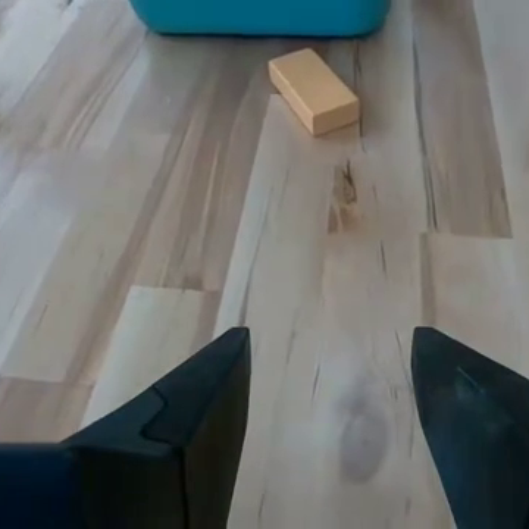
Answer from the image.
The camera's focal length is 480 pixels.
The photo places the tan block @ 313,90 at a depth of 10.8 in.
